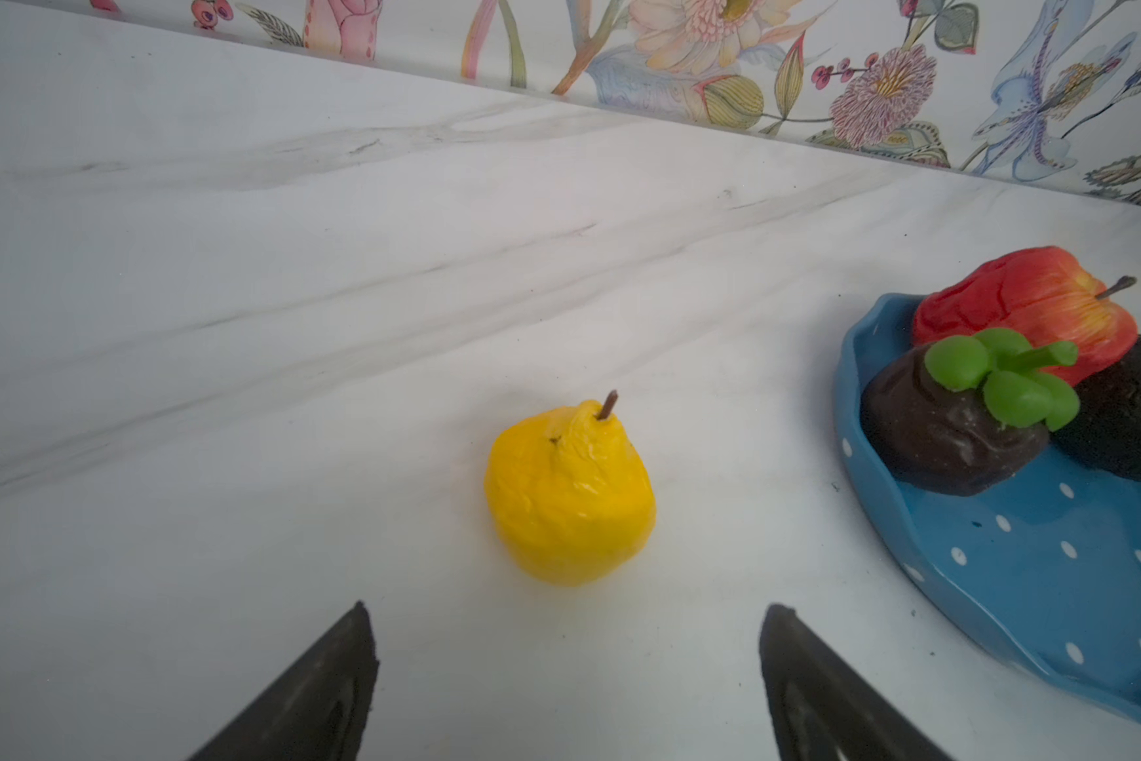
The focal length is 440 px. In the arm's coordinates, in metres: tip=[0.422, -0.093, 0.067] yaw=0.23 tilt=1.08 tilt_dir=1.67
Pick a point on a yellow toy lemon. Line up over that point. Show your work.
Yellow toy lemon: pixel (569, 495)
Spot straight below the gripper: (530, 655)
Error right in the picture ~ 0.003 m
Error up in the picture ~ 0.033 m
Picture right, in the arm's axes = (cos(yaw), sin(yaw)) = (cos(0.23), sin(0.23)) = (0.974, 0.228)
Picture up, in the arm's axes = (-sin(yaw), cos(yaw)) = (-0.228, 0.974)
Move = error right * picture right + error up * picture up = 0.003 * (0.974, 0.228) + 0.033 * (-0.228, 0.974) = (-0.005, 0.033) m
Goal = tip + move = (0.422, -0.093) + (-0.005, 0.033) = (0.417, -0.060) m
Distance to move = sqrt((-0.005)**2 + 0.033**2) = 0.033 m
Lined up already (within 0.02 m)? 0.033 >= 0.02, so no
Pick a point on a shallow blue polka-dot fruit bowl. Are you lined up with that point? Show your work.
Shallow blue polka-dot fruit bowl: pixel (1063, 561)
Spot straight below the gripper: (530, 655)
Error right in the picture ~ 0.235 m
Error up in the picture ~ 0.036 m
Picture right, in the arm's axes = (cos(yaw), sin(yaw)) = (cos(0.23), sin(0.23)) = (0.974, 0.228)
Picture up, in the arm's axes = (-sin(yaw), cos(yaw)) = (-0.228, 0.974)
Move = error right * picture right + error up * picture up = 0.235 * (0.974, 0.228) + 0.036 * (-0.228, 0.974) = (0.221, 0.089) m
Goal = tip + move = (0.422, -0.093) + (0.221, 0.089) = (0.643, -0.004) m
Distance to move = sqrt(0.221**2 + 0.089**2) = 0.238 m
Lined up (within 0.02 m)? 0.238 >= 0.02, so no
